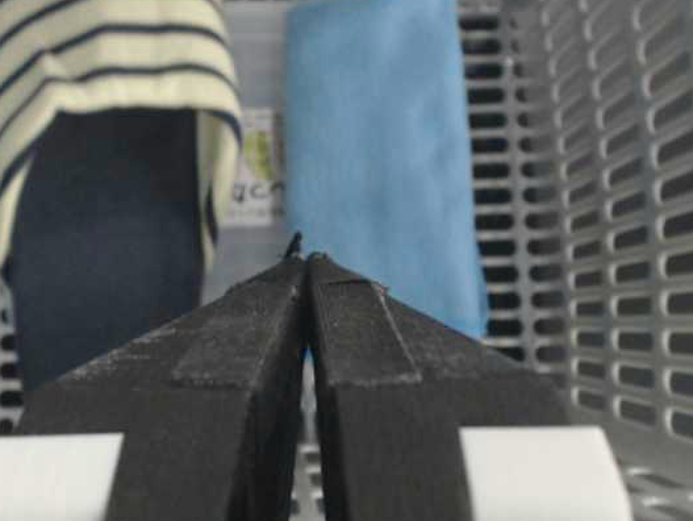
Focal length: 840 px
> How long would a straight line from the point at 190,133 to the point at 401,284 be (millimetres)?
It's about 102 mm.
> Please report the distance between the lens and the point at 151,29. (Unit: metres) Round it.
0.30 m.
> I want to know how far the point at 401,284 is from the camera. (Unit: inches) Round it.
It's about 13 in away.
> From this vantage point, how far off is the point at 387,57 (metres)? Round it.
Depth: 0.35 m.
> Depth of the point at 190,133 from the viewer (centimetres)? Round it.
I'd say 32 cm.
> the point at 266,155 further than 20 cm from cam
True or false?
true
